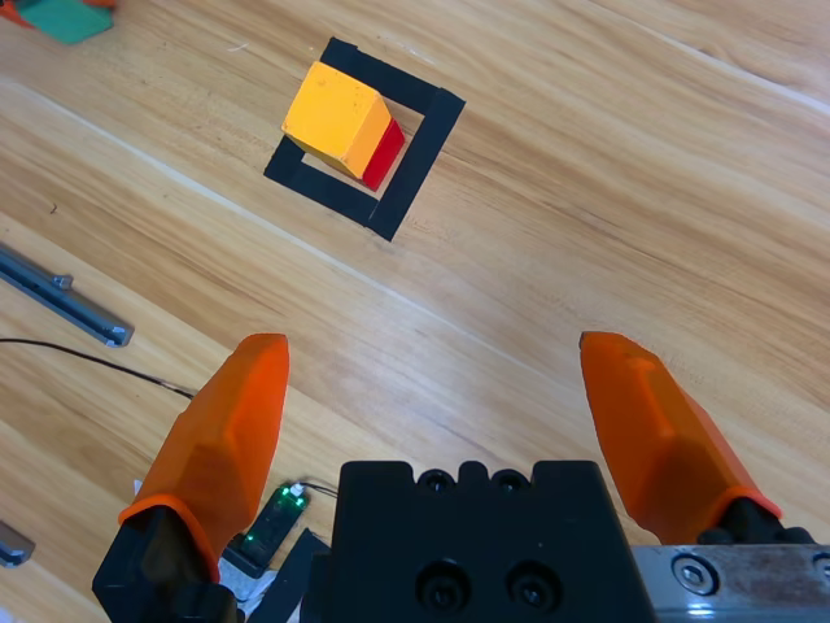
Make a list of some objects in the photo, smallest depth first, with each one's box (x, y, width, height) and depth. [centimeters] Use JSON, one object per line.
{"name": "yellow block", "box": [281, 62, 111, 117], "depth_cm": 25.9}
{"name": "red block", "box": [362, 119, 43, 72], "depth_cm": 31.2}
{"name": "grey metal rail", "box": [0, 245, 134, 103], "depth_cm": 36.1}

